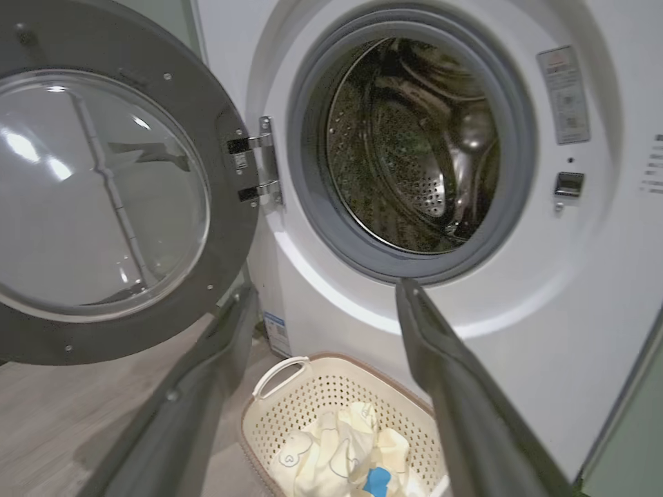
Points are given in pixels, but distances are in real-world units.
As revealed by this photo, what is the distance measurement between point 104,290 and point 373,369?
0.42 metres

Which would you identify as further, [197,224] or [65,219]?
[197,224]

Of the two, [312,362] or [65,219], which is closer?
[65,219]

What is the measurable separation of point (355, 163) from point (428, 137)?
16.4 centimetres

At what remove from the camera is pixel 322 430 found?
47.1 centimetres

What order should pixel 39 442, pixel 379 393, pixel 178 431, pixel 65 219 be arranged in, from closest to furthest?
pixel 178 431, pixel 65 219, pixel 379 393, pixel 39 442

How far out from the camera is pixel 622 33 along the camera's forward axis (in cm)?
23.8

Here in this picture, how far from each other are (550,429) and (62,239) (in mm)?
653

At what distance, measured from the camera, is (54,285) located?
407mm

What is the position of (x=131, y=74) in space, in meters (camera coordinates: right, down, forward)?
(-0.231, -0.202, 0.379)

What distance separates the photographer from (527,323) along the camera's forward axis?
0.38 meters

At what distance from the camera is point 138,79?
384mm

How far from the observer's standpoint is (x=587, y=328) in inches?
13.55

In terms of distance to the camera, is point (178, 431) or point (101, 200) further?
point (101, 200)

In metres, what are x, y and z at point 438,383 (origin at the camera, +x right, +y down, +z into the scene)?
(0.024, 0.031, 0.077)

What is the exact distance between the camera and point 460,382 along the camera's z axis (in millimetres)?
72

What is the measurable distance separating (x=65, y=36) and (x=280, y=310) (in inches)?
21.37

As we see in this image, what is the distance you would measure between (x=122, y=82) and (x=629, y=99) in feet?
1.61

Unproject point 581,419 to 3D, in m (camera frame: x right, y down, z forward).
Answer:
(0.295, 0.202, 0.391)

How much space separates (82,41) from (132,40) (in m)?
0.05

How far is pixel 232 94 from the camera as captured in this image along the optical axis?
0.51m

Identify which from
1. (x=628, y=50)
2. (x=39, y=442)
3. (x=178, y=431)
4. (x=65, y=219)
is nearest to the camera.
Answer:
(x=178, y=431)

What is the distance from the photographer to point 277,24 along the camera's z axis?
0.43 meters
